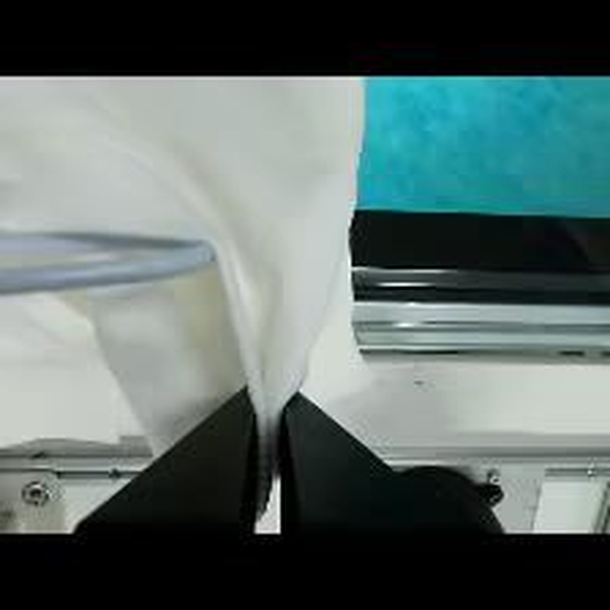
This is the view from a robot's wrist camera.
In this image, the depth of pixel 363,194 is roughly 42.4 centimeters.
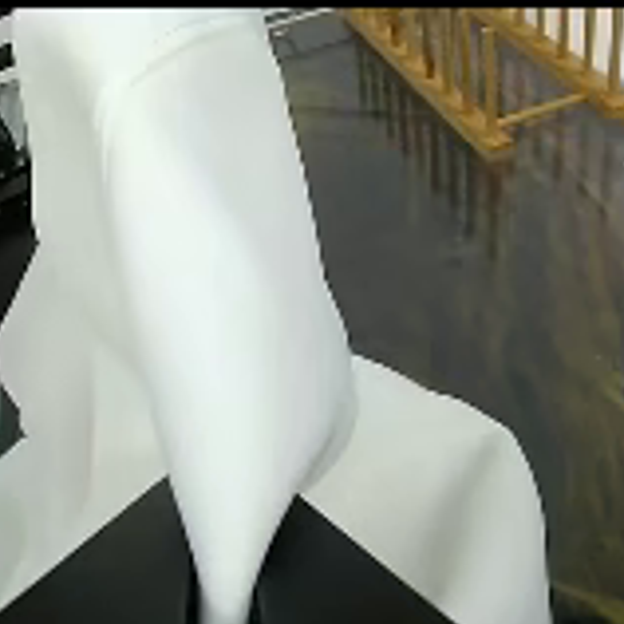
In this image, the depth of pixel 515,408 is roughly 54.9 centimeters.
